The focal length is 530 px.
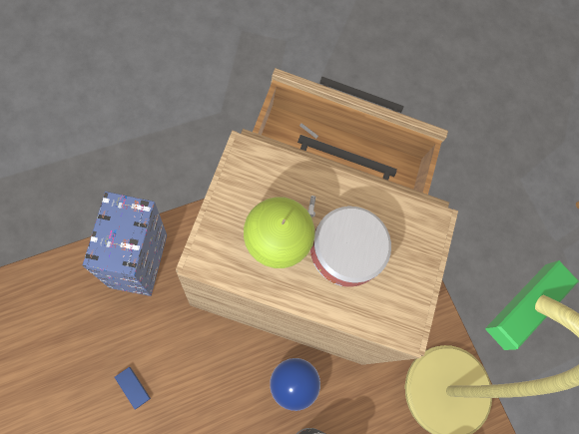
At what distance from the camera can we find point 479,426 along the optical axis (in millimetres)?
781

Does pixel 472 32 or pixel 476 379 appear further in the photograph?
pixel 472 32

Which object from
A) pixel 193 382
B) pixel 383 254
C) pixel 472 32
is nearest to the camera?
pixel 383 254

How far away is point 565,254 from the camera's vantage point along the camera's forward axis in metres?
1.772

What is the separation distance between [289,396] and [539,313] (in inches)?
14.77

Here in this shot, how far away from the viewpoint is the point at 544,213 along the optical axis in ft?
5.937

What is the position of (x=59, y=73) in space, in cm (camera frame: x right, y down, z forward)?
(-75.5, -47.2, 173.9)

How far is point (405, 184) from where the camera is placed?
0.803 meters

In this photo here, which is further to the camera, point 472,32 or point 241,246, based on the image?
point 472,32

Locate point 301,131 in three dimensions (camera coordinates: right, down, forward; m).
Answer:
(0.019, -0.132, 0.807)

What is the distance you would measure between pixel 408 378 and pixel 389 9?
1.586 meters

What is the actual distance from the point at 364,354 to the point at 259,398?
0.616 feet

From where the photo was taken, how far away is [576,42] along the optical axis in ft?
6.726

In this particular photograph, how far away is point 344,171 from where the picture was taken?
0.623m

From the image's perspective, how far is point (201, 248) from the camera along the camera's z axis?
1.881 feet

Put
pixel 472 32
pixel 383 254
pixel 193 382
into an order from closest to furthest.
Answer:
pixel 383 254, pixel 193 382, pixel 472 32

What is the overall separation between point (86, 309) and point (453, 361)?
0.560 m

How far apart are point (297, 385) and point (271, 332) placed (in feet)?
0.341

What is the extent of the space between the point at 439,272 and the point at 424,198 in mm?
94

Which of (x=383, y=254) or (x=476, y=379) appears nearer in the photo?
(x=383, y=254)

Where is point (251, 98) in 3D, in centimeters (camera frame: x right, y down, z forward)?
(-13.1, -40.5, 180.0)

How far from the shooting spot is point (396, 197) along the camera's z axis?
24.45 inches

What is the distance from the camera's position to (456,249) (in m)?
1.728
